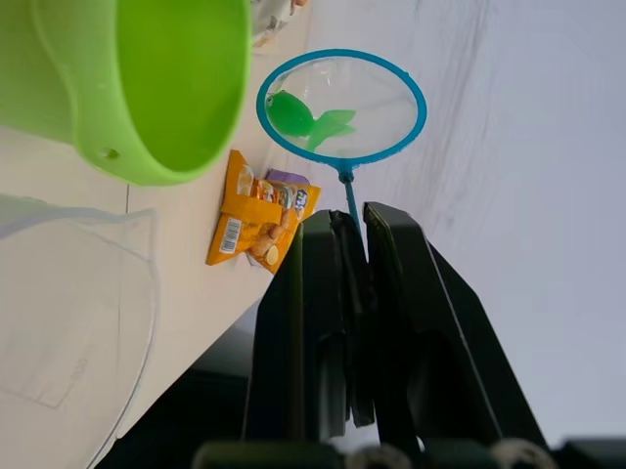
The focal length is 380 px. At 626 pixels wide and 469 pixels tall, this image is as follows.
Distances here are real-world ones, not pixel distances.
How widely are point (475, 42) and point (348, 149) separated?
1.913 feet

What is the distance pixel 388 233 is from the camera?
0.239 feet

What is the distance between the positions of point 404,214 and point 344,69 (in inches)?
5.10

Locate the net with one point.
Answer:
(343, 105)

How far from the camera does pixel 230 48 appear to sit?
0.19m

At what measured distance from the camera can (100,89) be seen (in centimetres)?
11.1

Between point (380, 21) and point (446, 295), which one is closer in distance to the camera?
point (446, 295)

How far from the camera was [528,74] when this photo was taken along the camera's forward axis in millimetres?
615

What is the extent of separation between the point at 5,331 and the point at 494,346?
247 millimetres

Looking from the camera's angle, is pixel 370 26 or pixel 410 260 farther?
pixel 370 26

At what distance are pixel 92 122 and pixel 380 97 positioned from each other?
124 mm

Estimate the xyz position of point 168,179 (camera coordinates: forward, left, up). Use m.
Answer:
(0.159, 0.060, 0.022)

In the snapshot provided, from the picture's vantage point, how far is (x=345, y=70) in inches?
7.32

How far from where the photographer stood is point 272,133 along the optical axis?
17.3cm

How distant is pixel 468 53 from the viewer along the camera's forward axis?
62.4cm

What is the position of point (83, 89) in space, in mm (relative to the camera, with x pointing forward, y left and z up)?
(112, 68, 42)

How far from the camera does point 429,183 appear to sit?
0.68 meters

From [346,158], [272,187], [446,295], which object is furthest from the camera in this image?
[272,187]
